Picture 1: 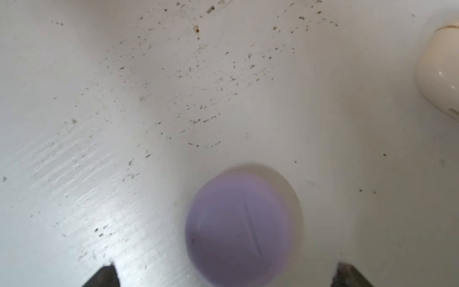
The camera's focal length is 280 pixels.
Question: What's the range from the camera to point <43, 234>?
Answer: Around 14.6 centimeters

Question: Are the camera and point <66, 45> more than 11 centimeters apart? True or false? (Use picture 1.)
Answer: True

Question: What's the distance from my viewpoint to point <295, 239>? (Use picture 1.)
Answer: Around 14.6 centimeters

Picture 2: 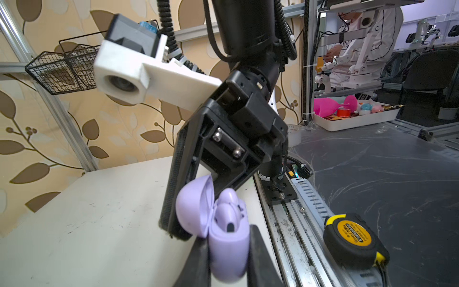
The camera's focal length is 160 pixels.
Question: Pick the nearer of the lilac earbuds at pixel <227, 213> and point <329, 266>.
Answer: The lilac earbuds at pixel <227, 213>

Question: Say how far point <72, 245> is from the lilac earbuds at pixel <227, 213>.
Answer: Around 50.2 centimeters

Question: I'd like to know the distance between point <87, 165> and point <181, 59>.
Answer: Around 86.3 centimeters

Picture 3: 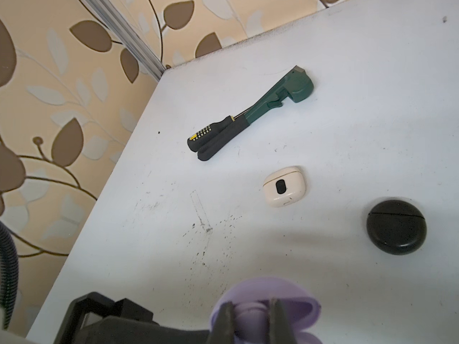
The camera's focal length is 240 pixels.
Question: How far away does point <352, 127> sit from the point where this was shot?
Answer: Around 30.8 centimeters

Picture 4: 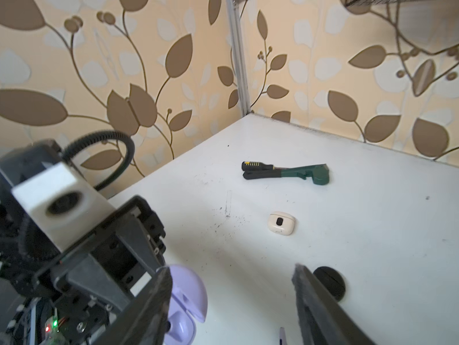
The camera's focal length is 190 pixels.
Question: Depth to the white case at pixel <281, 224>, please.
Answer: Around 39.5 centimeters

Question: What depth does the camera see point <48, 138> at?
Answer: Around 51.8 centimeters

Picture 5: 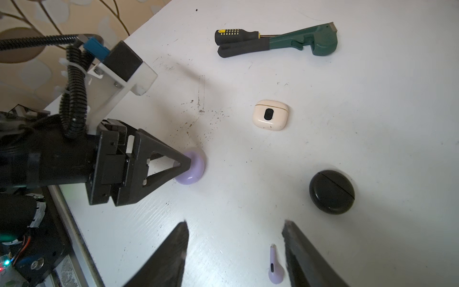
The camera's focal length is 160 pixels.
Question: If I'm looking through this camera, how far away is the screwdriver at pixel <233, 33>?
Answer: Around 32.6 centimeters

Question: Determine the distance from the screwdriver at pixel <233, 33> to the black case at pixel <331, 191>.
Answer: Around 31.4 centimeters

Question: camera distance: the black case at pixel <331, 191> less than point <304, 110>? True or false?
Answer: True

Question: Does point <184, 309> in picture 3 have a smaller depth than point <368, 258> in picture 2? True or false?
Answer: False

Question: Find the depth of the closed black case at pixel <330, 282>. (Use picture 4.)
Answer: Around 30.6 centimeters

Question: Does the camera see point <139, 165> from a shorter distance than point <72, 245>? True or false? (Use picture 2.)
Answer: False

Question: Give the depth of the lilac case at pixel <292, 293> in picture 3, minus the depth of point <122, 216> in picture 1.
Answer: -4.9 centimeters

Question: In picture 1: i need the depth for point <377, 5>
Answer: Around 15.6 centimeters

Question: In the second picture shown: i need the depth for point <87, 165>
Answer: Around 73.4 centimeters

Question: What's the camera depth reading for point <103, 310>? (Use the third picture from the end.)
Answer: Around 14.6 centimeters

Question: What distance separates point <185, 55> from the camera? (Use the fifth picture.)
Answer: Around 36.6 centimeters

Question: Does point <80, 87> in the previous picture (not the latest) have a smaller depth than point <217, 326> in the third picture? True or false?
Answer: False

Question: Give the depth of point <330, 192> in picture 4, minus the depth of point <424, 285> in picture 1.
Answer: 31.7 centimeters

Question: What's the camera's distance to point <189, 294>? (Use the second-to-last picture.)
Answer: Around 13.6 centimeters

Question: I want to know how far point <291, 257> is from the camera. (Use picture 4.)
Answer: Around 36.5 centimeters

